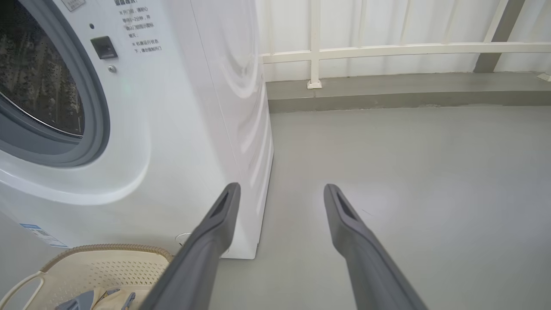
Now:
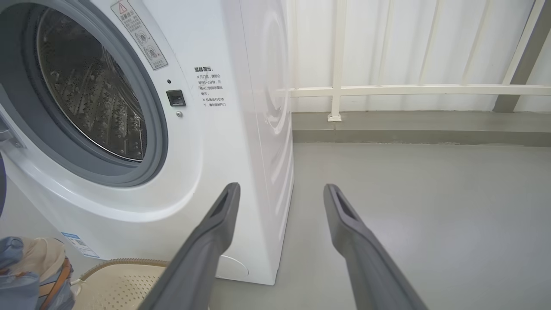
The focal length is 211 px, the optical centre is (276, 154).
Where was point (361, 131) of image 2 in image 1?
[342, 97]
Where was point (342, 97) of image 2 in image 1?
[322, 62]
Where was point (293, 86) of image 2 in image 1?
[269, 51]
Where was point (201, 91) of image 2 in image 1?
[129, 32]
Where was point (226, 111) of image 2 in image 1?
[164, 57]
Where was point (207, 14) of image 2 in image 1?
out of view
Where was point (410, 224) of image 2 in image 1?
[391, 187]
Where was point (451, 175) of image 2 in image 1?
[432, 136]
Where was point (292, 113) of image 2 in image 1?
[268, 82]
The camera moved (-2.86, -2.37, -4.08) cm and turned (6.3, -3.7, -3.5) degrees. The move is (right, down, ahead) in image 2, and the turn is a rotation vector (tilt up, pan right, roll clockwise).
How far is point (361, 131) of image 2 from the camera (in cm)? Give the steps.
Same point in image 1: (342, 97)
Lens distortion: small
With the camera's turn undone = (342, 97) rotated by (-6.3, 3.7, 3.5) degrees = (358, 125)
Parallax in y = 125 − 131 = -6 px, too small to triangulate
Depth ≈ 95.7 cm
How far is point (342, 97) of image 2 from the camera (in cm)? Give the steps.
Same point in image 1: (322, 62)
Lens distortion: small
With the camera's turn undone = (322, 62) rotated by (-6.3, 3.7, 3.5) degrees = (339, 90)
Parallax in y = 90 − 97 = -7 px, too small to triangulate
Depth ≈ 109.1 cm
